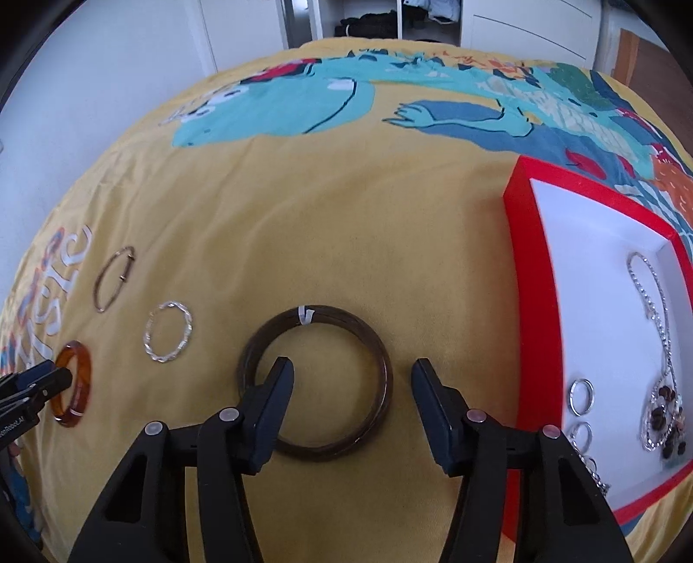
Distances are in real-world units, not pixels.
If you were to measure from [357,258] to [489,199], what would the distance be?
0.104 metres

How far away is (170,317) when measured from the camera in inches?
5.47

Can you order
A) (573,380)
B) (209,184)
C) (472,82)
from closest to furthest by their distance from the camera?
(573,380), (209,184), (472,82)

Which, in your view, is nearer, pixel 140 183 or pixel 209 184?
pixel 209 184

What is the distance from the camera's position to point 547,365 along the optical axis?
0.083 metres

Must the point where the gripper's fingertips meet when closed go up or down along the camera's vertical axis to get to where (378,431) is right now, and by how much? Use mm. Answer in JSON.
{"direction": "down", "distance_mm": 22}

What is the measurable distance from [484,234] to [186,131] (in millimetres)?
427

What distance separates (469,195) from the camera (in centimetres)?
16.2

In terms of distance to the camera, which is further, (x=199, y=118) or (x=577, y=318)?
(x=199, y=118)

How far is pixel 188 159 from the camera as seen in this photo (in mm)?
235

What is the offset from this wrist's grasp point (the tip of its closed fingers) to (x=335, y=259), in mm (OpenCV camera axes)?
(-11, -56, 18)

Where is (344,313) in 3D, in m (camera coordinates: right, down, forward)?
(-0.004, 0.008, 0.129)

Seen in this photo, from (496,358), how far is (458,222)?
0.085 meters

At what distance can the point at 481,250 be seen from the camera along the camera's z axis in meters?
0.140

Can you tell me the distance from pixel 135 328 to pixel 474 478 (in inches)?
7.90

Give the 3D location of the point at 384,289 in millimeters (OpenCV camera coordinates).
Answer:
(16, -3, 136)

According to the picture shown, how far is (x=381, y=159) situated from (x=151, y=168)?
300mm

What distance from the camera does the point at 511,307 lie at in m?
0.122

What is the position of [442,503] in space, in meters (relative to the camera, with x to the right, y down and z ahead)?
(0.039, 0.089, 0.084)

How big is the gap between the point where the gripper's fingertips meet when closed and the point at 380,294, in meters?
0.040

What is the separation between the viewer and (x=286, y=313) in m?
0.131

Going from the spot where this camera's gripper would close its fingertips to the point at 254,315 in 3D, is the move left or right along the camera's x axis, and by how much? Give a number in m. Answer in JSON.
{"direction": "left", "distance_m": 0.053}

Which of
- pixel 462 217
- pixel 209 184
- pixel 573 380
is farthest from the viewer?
pixel 209 184

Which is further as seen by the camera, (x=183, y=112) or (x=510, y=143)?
(x=183, y=112)

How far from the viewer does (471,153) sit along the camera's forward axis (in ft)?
0.620

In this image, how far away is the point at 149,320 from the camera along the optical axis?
13.9 cm

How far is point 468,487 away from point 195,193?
261mm
